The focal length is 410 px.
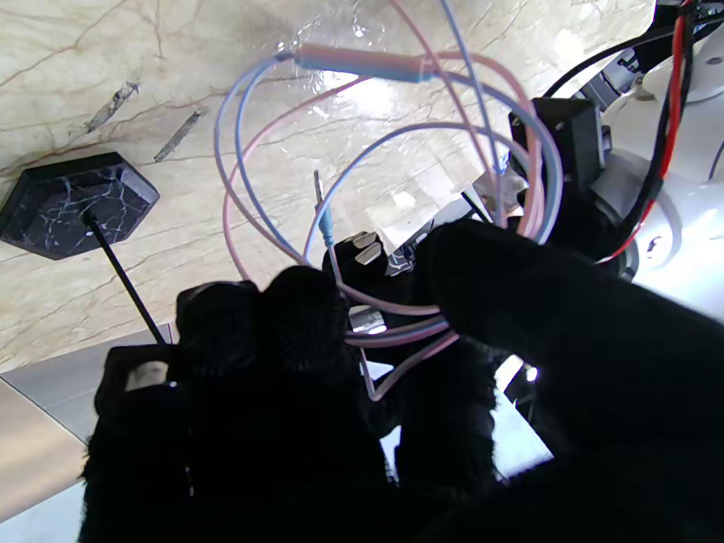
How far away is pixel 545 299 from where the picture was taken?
0.07 metres

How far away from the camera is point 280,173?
397 mm

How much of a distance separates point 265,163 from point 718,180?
307mm

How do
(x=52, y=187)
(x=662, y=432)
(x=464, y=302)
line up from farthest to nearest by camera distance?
1. (x=52, y=187)
2. (x=464, y=302)
3. (x=662, y=432)

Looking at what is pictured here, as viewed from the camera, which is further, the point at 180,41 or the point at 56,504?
the point at 56,504

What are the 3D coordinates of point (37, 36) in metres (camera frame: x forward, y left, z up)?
(0.168, 0.143, 0.104)

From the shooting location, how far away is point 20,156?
0.680 feet

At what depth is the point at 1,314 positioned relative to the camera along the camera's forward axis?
11.96 inches

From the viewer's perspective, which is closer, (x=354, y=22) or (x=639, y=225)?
(x=639, y=225)

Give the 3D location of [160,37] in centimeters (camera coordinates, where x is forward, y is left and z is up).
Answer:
(20.5, 10.6, 12.3)

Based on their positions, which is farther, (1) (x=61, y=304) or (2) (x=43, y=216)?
(1) (x=61, y=304)

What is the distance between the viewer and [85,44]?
184 millimetres

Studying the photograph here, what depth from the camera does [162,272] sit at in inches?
16.25

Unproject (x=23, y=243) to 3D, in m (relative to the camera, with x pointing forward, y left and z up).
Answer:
(0.241, 0.215, 0.018)

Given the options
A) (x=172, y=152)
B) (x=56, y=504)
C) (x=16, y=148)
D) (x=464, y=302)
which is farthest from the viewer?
(x=56, y=504)

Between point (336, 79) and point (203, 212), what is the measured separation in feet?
0.54

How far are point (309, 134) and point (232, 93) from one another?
125 millimetres

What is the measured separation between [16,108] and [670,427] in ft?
0.87

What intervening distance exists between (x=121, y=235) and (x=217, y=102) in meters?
0.12

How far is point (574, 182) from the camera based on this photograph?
0.21 m

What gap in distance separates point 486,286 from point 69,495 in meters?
0.51

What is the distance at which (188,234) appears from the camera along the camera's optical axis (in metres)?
0.39

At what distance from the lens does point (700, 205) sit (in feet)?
0.72
